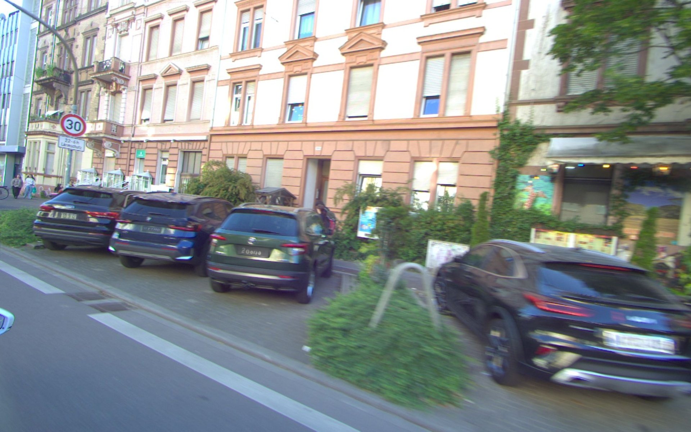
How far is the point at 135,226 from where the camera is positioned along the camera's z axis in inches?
252

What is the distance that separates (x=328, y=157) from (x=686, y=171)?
35.7ft

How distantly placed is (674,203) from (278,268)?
10.1 m

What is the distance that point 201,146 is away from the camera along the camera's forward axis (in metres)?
18.6

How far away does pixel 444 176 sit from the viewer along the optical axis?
1223 cm

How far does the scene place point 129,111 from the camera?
73.2ft

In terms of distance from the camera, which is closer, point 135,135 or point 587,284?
point 587,284

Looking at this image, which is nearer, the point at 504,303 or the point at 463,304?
the point at 504,303

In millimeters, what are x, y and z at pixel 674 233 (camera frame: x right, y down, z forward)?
(8267, 183, 8968)

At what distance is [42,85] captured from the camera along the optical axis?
2750 cm

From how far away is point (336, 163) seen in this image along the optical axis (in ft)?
46.7

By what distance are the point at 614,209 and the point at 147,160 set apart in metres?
22.6

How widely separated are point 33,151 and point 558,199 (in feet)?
115

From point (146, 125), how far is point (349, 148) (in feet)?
48.4

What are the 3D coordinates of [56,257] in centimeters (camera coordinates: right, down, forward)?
(-636, 68, 777)

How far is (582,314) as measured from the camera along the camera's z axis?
3.19 metres

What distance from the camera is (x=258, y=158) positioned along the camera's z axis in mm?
16483

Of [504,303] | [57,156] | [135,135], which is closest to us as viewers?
[504,303]

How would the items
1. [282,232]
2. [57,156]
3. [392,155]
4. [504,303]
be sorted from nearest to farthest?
[504,303] → [282,232] → [392,155] → [57,156]

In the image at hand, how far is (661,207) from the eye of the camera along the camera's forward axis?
9124 mm

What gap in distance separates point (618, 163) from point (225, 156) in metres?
15.8

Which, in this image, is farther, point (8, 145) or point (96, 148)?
point (8, 145)

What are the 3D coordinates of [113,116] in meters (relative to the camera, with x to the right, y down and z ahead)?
(-15.62, -6.99, 23.73)
